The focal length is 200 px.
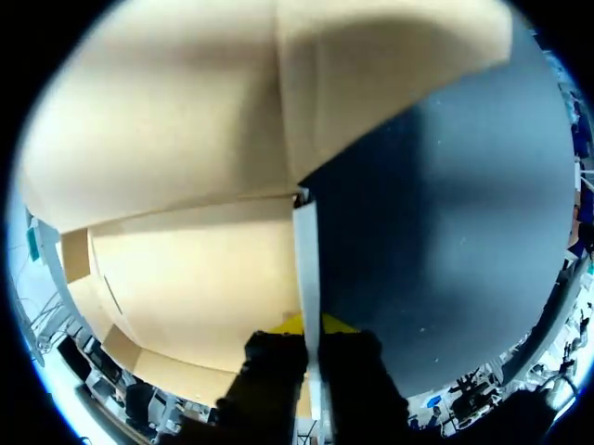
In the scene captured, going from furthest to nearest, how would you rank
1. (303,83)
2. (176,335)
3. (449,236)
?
(176,335), (449,236), (303,83)

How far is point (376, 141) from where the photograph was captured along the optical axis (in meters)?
0.076

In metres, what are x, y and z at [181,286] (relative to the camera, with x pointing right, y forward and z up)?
(-0.082, 0.102, -0.031)

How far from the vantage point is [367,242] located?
0.091 metres

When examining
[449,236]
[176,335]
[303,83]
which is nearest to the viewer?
[303,83]

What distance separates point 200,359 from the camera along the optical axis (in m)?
0.123

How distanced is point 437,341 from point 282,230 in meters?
0.152

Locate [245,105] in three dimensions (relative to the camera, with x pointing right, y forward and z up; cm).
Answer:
(-2.9, 6.8, 5.9)

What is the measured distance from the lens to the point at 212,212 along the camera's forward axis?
91mm

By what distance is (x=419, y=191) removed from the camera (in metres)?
0.082

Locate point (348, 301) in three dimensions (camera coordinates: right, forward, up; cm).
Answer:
(2.1, 10.2, -3.5)

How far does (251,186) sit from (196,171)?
30 mm

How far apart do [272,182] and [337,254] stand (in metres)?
0.045

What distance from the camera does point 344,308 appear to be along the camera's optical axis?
10.3cm

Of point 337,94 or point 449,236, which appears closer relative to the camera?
point 337,94

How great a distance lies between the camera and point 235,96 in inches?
2.61

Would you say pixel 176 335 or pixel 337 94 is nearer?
pixel 337 94

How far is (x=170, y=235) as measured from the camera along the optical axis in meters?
0.092

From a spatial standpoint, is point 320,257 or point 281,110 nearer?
point 281,110

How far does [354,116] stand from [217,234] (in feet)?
0.288

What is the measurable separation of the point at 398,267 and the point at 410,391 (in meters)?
0.188

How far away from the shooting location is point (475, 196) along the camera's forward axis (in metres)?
0.081

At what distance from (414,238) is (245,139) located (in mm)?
94
